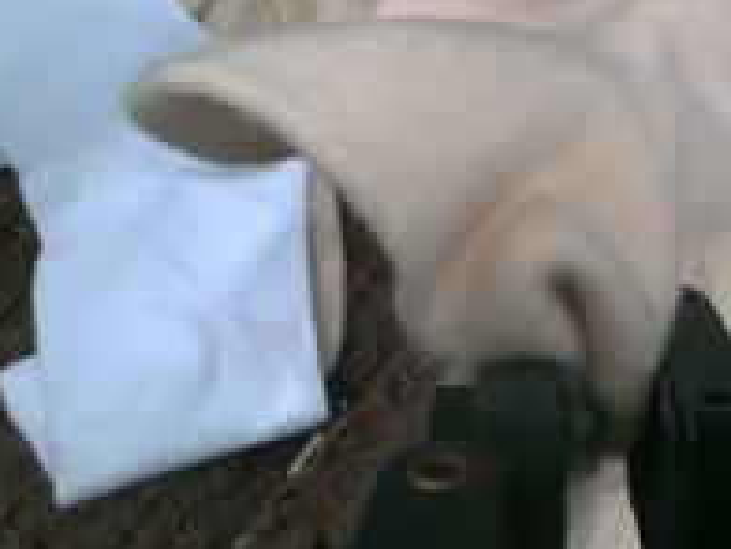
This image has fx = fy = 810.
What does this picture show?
A close-up of dark gripper jaws holding a bunched beige knit that looks like a sock, with a folded white or pale blue piece of fabric lying on a dark brown, textured surface to the left.
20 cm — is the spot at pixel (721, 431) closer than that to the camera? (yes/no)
yes
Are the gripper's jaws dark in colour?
Yes, they're dark.
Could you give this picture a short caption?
A robot gripper pinches a beige knitted fabric item beside a pale folded one.
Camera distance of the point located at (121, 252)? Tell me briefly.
Roughly 25.5 cm from the viewpoint.
